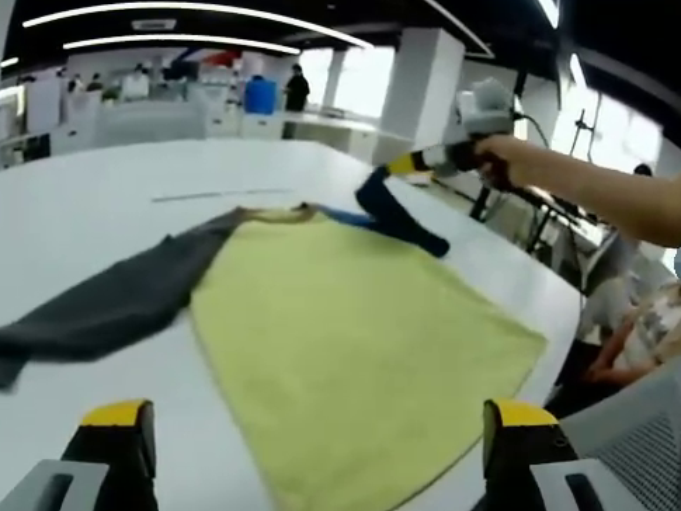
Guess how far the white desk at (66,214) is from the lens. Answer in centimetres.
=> It's 33.6 centimetres away.
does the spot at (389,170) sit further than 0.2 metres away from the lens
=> Yes.
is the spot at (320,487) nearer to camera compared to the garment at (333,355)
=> Yes.
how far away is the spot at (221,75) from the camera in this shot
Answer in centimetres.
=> 504.9 centimetres, roughly.
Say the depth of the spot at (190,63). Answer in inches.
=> I'd say 180.8 inches.
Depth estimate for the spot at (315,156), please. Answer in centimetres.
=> Somewhere near 97.2 centimetres.
